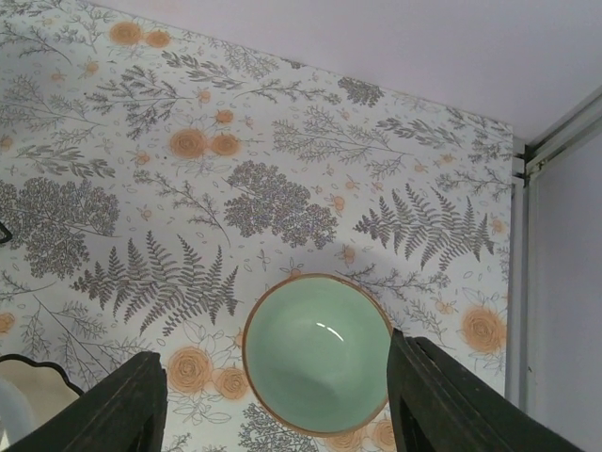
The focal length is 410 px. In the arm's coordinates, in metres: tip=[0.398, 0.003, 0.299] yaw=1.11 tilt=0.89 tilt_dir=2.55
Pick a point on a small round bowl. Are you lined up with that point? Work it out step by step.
Small round bowl: at (316, 333)
Going straight down, the gripper lands at: (232, 404)
Offset right in the picture ≈ 0.069 m
Offset up in the picture ≈ 0.056 m
Picture right, in the arm's axes = (cos(yaw), sin(yaw)) = (cos(1.11), sin(1.11)) = (0.445, 0.896)
Picture up, in the arm's axes = (-sin(yaw), cos(yaw)) = (-0.896, 0.445)
Move = offset right * picture right + offset up * picture up = 0.069 * (0.445, 0.896) + 0.056 * (-0.896, 0.445) = (-0.019, 0.087) m
Goal = tip + move = (0.398, 0.003) + (-0.019, 0.087) = (0.379, 0.090) m
Length of the move = sqrt((-0.019)^2 + 0.087^2) = 0.089 m
Lined up (within 0.02 m)? 0.089 >= 0.02, so no
